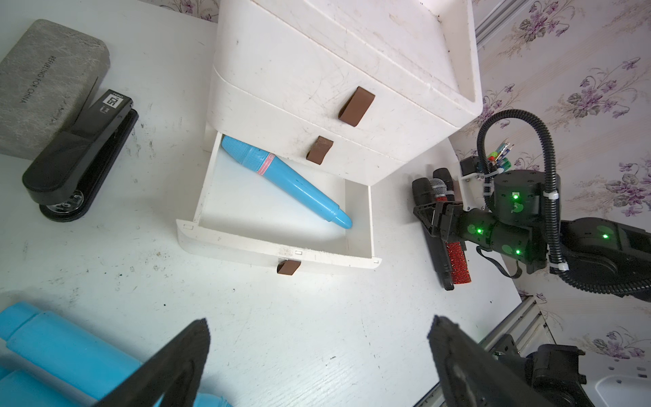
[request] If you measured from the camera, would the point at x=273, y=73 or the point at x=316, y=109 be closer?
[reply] point at x=273, y=73
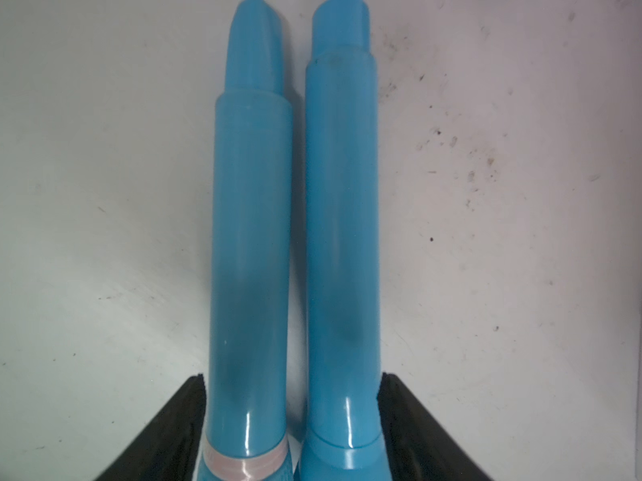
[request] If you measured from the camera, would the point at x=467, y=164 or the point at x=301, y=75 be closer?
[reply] point at x=301, y=75
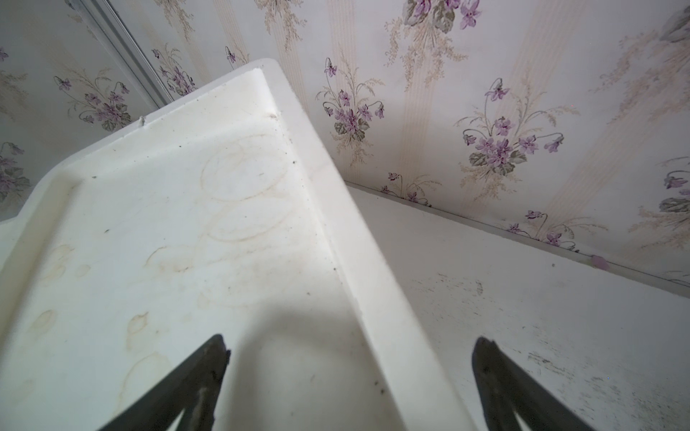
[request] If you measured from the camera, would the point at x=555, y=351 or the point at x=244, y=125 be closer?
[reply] point at x=244, y=125
